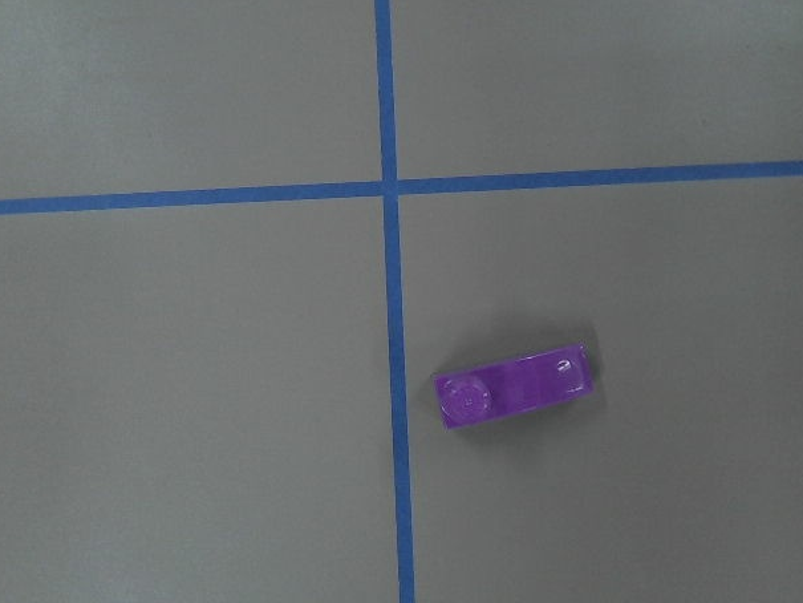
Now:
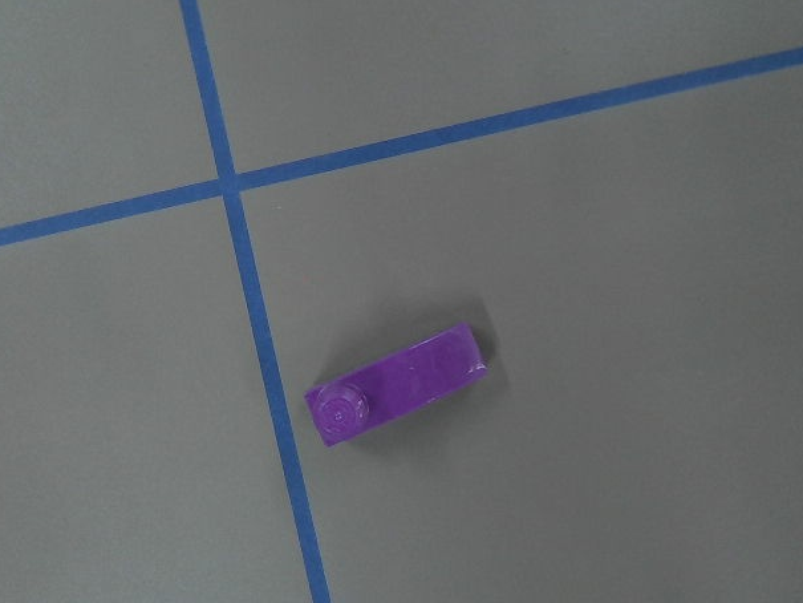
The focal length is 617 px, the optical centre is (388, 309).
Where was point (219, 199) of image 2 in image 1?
[379, 199]
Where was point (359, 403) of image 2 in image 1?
[484, 395]
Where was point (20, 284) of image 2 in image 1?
[194, 241]
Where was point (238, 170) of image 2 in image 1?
[399, 176]
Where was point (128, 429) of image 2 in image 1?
[264, 383]
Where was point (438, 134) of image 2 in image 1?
[580, 176]
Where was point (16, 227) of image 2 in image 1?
[200, 192]
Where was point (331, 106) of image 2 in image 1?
[490, 135]
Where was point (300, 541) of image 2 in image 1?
[396, 510]
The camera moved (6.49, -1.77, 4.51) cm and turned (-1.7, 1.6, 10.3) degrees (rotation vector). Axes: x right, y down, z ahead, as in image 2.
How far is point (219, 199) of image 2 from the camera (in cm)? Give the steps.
In image 1: (379, 199)
Lens distortion: small
With the camera's turn undone = (379, 199) rotated by (1.7, -1.6, -10.3) degrees = (340, 185)
Shift in x = 340 − 219 = 121 px
Pixels from centre = 340 − 388 = -48 px
Depth = (focal length × move right − pixels from centre × move ahead) ÷ shift = (617 × 6.49 − (-48) × 4.51) ÷ 121 = (4004.33 − (-216.48)) ÷ 121 = 4220.81 ÷ 121 = 34.9 cm
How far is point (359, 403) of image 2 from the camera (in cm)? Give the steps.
In image 1: (484, 395)
Lens distortion: small
With the camera's turn undone = (484, 395) rotated by (1.7, -1.6, -10.3) degrees = (478, 359)
Shift in x = 478 − 359 = 119 px
Pixels from centre = 478 − 388 = 90 px
Depth = (focal length × move right − pixels from centre × move ahead) ÷ shift = (617 × 6.49 − 90 × 4.51) ÷ 119 = (4004.33 − 405.9) ÷ 119 = 3598.43 ÷ 119 = 30.2 cm
